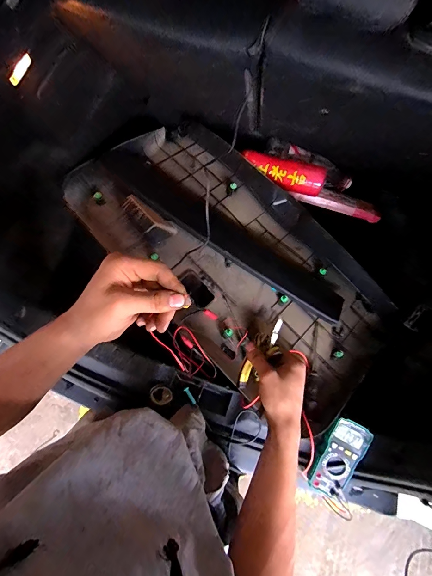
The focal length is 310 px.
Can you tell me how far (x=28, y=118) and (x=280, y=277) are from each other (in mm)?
698

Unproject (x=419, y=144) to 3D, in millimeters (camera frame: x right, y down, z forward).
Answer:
(536, -377, 813)

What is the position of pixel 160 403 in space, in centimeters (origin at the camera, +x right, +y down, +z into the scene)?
(-13.3, 27.7, 73.8)

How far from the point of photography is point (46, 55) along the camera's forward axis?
64.0 centimetres

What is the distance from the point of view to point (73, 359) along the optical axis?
338 millimetres

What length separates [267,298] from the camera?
0.805 meters

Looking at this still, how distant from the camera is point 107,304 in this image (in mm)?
277

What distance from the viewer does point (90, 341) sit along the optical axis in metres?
0.308

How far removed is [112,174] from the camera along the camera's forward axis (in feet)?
2.705

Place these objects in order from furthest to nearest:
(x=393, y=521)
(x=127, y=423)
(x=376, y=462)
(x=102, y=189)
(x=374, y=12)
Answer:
(x=393, y=521) > (x=102, y=189) > (x=376, y=462) > (x=374, y=12) > (x=127, y=423)

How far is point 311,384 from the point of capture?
713mm

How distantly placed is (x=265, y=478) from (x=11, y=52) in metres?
0.745

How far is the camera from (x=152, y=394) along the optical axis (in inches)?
28.99

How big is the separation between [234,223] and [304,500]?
1.195m

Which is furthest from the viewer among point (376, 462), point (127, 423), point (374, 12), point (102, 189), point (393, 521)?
point (393, 521)

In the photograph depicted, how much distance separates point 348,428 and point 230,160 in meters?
0.772

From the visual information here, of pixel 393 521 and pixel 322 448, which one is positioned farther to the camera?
pixel 393 521

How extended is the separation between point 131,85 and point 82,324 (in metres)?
0.789

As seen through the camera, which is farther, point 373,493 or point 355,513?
point 355,513

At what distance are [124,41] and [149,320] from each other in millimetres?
767

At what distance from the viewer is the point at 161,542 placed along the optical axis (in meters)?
0.284

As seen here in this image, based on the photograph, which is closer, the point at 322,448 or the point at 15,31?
the point at 15,31

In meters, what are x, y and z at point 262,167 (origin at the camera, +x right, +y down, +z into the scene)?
(0.136, -0.357, 0.910)
